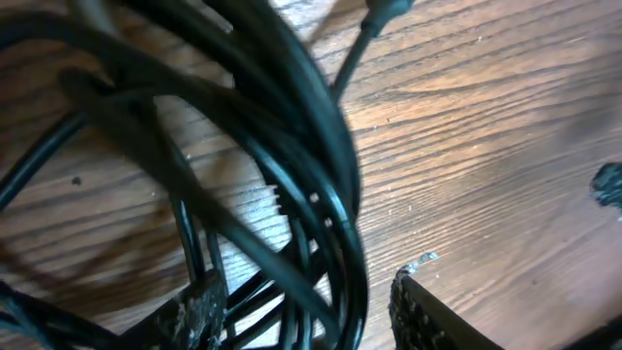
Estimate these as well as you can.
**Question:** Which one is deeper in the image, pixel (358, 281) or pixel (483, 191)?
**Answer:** pixel (483, 191)

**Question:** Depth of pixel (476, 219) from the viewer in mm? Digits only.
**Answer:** 200

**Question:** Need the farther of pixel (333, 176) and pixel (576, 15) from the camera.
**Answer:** pixel (576, 15)

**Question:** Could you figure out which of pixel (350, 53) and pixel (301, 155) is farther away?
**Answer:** pixel (350, 53)

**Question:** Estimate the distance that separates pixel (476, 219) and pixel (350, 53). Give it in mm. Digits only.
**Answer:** 140

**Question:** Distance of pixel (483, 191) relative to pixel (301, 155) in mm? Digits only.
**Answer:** 146

